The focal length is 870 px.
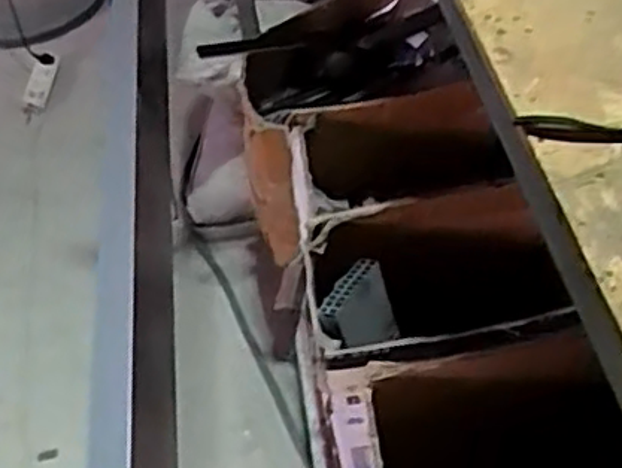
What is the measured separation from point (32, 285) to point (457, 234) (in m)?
1.00

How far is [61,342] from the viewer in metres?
1.62

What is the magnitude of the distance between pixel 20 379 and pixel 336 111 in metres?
0.83

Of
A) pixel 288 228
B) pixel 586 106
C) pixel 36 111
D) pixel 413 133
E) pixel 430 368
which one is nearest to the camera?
pixel 586 106

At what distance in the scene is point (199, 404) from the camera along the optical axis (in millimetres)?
1445

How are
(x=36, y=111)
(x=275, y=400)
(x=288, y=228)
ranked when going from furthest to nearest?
(x=36, y=111)
(x=275, y=400)
(x=288, y=228)

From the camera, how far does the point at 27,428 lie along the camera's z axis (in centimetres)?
151.4

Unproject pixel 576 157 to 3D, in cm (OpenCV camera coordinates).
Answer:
(14.5, -4.2, 47.4)

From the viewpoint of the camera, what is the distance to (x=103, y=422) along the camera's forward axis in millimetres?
1454

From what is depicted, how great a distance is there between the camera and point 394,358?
0.89 meters

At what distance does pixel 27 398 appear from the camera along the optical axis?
61.69 inches

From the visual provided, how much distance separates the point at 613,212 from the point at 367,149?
2.618 feet

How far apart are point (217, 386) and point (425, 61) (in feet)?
2.10

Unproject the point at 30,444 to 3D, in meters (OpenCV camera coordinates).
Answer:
(-0.464, 0.348, 1.476)

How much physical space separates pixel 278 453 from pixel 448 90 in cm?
61.6

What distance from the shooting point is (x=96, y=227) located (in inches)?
70.65

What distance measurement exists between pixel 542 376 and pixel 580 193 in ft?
1.53

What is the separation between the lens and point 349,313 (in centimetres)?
99.7

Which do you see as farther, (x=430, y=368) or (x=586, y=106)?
(x=430, y=368)

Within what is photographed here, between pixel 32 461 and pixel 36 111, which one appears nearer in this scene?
pixel 32 461

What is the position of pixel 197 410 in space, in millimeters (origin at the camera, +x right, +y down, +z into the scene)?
(-184, 287, 1444)

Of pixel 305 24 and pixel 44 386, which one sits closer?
pixel 305 24

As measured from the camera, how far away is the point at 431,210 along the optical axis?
1.01 meters
